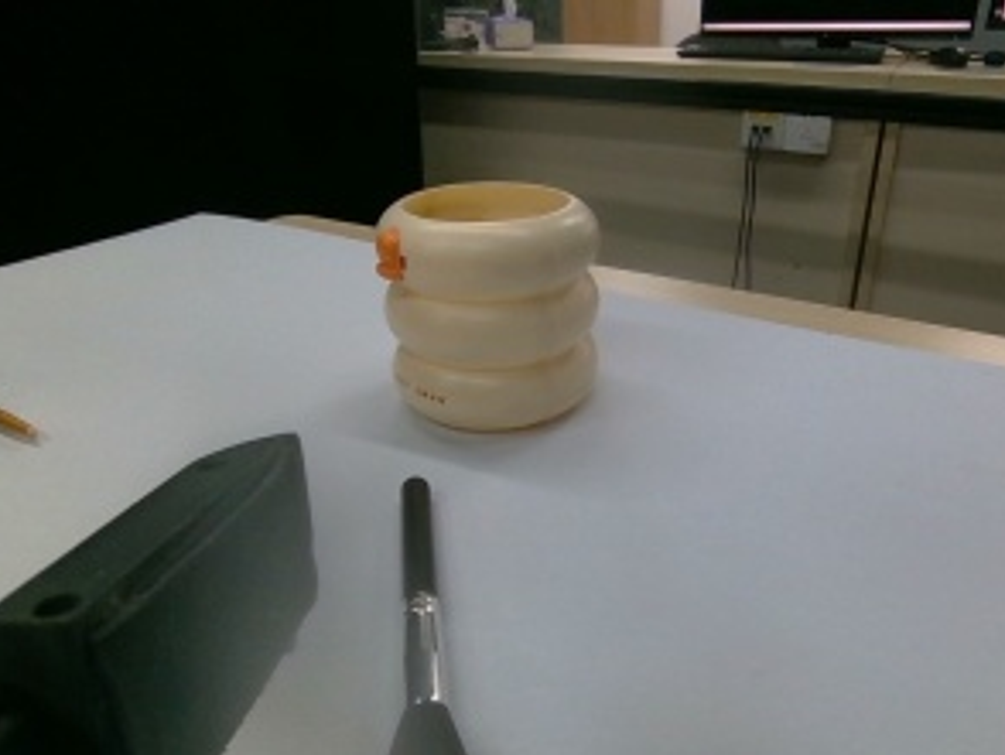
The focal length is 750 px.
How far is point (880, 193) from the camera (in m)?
1.459
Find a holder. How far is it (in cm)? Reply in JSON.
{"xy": [490, 302], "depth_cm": 31.7}
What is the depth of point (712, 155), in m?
1.543
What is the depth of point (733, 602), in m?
0.253
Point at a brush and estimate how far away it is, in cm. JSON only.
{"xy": [425, 650], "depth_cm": 22.4}
